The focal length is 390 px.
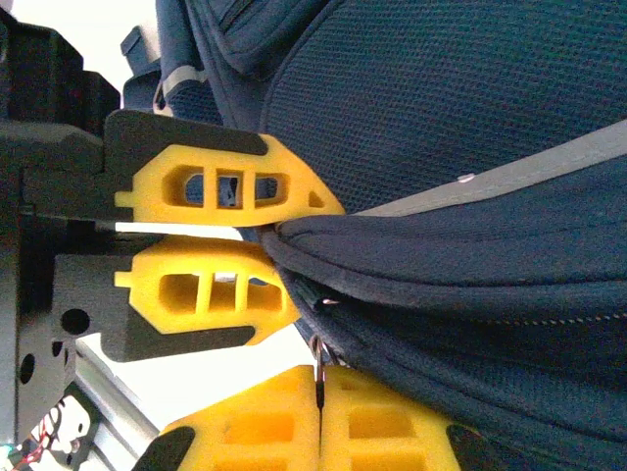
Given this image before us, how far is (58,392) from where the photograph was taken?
0.10 m

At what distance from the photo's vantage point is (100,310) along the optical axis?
0.294ft

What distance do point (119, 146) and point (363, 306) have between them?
6.7 cm

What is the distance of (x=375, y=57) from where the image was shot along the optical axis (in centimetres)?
13.0

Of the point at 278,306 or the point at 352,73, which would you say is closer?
the point at 278,306

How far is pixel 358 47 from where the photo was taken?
0.440ft

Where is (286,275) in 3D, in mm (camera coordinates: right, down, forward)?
(-7, 9, 100)

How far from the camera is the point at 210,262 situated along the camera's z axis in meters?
0.10

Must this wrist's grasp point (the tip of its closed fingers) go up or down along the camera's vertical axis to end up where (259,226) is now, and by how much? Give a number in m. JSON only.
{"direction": "up", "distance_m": 0.039}

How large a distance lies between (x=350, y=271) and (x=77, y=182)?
0.205 feet

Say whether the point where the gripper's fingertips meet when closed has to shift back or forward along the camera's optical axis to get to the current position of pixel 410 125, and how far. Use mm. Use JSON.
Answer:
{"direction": "forward", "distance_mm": 28}

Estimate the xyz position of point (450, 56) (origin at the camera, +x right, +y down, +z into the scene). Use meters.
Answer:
(0.042, -0.056, 0.116)

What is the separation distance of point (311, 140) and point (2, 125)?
91 millimetres

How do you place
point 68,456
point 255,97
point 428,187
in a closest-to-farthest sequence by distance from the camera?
1. point 428,187
2. point 255,97
3. point 68,456

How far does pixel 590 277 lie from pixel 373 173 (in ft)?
0.24

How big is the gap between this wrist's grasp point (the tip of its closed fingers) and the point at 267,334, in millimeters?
24

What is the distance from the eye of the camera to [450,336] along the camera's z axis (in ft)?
0.26

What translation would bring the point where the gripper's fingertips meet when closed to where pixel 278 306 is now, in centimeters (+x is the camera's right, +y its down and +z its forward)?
(-1.1, -1.6, 1.9)

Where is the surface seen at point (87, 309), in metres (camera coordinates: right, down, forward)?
(-0.053, 0.016, 0.089)

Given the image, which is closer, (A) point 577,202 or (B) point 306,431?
(B) point 306,431

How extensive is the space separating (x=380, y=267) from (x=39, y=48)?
105 mm

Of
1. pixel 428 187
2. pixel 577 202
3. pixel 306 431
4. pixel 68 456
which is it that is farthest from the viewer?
pixel 68 456

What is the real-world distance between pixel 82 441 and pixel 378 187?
1.220 feet

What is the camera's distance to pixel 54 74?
0.10m

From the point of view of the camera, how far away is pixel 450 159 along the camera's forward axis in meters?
0.12

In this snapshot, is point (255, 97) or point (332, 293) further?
point (255, 97)

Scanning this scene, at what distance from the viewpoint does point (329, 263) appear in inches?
3.55
